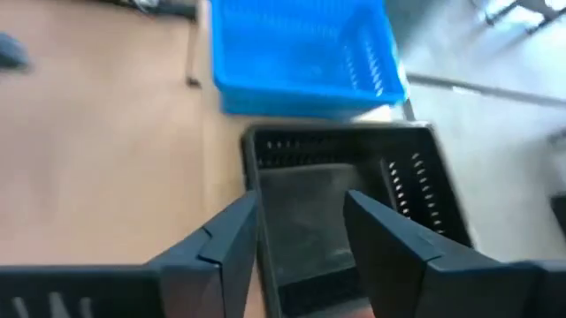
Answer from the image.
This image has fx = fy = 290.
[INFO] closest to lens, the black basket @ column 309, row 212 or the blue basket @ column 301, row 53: The black basket.
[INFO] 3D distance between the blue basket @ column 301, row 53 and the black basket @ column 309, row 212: 28 centimetres.
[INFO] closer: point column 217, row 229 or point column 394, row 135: Point column 217, row 229.
